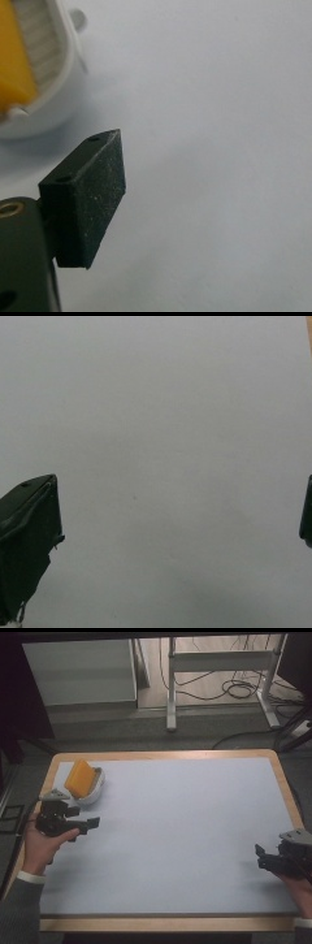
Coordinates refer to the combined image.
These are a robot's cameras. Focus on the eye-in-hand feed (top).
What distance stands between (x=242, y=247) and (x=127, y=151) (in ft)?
0.356

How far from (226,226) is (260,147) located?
0.253ft

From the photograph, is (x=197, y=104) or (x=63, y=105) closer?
(x=63, y=105)

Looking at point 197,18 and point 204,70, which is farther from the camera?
point 197,18

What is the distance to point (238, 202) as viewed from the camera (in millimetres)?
203

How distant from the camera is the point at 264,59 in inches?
11.07

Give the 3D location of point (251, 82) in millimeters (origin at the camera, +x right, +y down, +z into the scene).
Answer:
(93, -72, 264)

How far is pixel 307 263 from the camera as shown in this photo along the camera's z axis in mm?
183

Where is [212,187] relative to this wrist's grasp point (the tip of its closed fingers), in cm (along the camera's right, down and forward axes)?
(1.4, 2.2, 10.0)

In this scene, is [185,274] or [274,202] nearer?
[185,274]

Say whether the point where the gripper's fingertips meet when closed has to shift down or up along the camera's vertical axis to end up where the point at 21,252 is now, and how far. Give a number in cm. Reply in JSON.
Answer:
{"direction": "down", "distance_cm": 1.8}

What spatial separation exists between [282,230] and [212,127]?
0.099 meters

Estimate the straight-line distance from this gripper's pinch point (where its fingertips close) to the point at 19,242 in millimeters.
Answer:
73

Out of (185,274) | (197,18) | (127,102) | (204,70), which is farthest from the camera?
(197,18)

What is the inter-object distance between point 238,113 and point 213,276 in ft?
0.452

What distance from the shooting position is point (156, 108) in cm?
24.1

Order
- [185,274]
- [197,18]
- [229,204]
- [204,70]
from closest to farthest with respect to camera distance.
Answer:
[185,274] < [229,204] < [204,70] < [197,18]

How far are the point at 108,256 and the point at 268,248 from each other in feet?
0.352

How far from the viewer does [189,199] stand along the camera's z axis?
20.3 centimetres

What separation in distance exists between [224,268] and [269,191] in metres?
0.070

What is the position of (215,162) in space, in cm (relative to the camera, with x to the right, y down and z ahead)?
(4.7, 0.5, 21.9)

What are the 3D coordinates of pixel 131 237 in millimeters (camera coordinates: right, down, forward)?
(-15, 53, 188)

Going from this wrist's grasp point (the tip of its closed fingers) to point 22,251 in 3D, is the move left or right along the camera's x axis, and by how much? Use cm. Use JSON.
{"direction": "left", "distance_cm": 5.6}

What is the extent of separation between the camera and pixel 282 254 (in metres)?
0.186

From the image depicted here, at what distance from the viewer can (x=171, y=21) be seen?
0.976ft

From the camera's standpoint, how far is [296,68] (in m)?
0.278

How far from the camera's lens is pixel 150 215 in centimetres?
19.6
